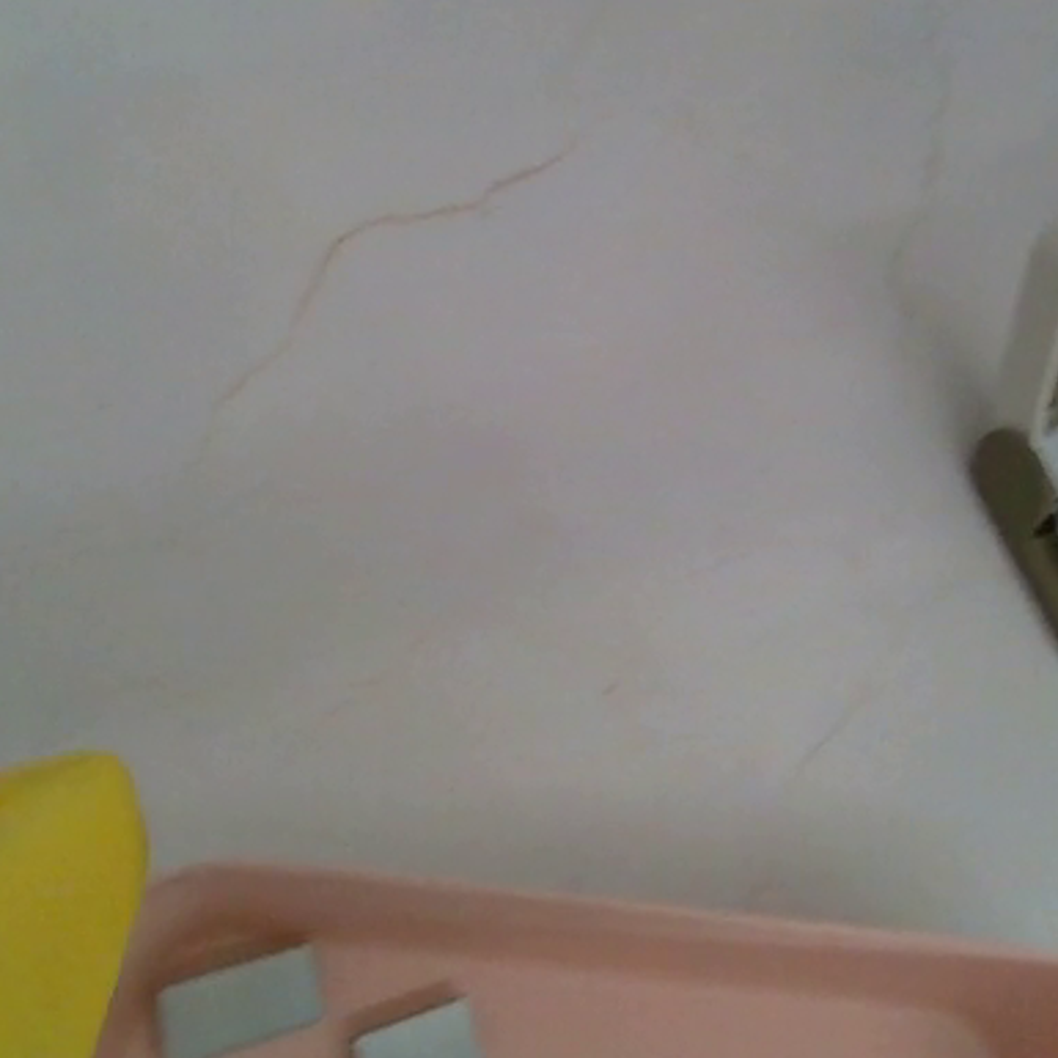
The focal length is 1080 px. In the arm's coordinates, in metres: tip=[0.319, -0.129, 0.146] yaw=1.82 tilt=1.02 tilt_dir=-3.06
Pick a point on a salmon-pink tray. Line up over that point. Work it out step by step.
Salmon-pink tray: pixel (823, 965)
Where the gripper would land: (441, 945)
Error right in the picture ~ 0.077 m
Error up in the picture ~ -0.003 m
Picture right, in the arm's axes = (cos(yaw), sin(yaw)) = (cos(1.82), sin(1.82)) = (-0.247, 0.969)
Picture up, in the arm's axes = (-sin(yaw), cos(yaw)) = (-0.969, -0.247)
Move = error right * picture right + error up * picture up = 0.077 * (-0.247, 0.969) + (-0.003) * (-0.969, -0.247) = (-0.016, 0.075) m
Goal = tip + move = (0.319, -0.129) + (-0.016, 0.075) = (0.303, -0.054) m
Distance to move = sqrt((-0.016)**2 + 0.075**2) = 0.077 m
Lined up before the move (within 0.02 m)? 0.077 >= 0.02, so no
